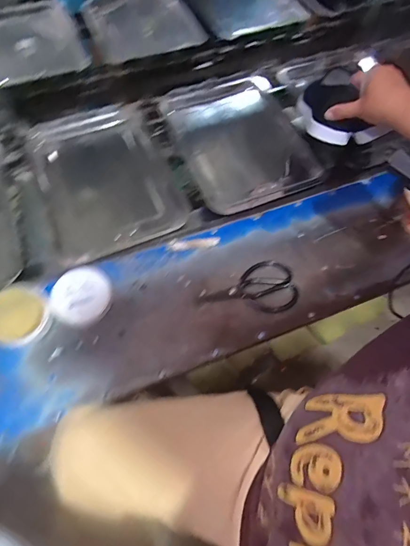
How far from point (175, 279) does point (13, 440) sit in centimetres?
36.6

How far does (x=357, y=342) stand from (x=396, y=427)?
1075 mm

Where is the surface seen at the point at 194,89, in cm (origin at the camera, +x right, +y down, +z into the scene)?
(-2.5, -45.7, 84.4)

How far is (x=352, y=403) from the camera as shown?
24.6 centimetres

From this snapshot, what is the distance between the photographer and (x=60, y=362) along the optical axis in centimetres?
57.8

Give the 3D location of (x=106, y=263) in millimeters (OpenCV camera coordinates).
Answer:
(-185, -18, 633)

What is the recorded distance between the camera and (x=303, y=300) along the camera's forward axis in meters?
0.645

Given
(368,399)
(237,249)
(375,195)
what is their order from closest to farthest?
(368,399)
(237,249)
(375,195)

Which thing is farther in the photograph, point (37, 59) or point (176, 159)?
point (37, 59)

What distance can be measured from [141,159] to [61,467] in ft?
2.173

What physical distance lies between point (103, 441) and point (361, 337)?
98.6 cm

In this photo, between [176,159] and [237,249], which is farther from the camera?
[176,159]

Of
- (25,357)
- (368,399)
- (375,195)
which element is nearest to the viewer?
(368,399)

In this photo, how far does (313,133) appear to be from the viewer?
1.985 feet

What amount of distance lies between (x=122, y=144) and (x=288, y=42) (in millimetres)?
645

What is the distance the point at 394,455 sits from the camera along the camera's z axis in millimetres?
208

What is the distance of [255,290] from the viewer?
652 millimetres

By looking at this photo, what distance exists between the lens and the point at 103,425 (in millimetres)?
478

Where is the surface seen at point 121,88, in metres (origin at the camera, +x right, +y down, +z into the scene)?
(-0.292, -0.643, 1.178)

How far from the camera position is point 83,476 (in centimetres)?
46.4

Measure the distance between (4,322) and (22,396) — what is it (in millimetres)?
126

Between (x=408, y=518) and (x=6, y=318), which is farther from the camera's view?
(x=6, y=318)

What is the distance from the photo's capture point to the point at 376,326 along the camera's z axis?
1.219m
